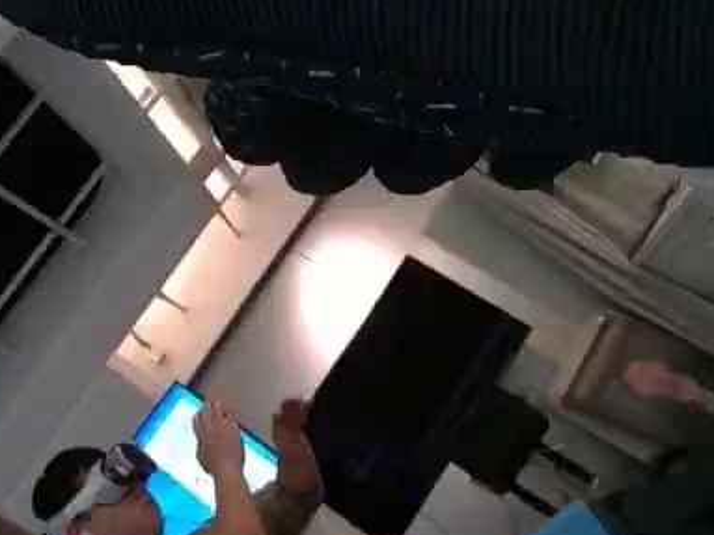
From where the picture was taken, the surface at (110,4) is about 7.8 centimetres away.
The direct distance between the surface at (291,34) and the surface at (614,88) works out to 3.0 centimetres.
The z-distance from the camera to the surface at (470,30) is 6.6 centimetres.
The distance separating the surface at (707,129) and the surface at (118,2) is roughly 5.9 centimetres.
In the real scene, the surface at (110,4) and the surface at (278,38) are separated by 2.0 centimetres, point to point.
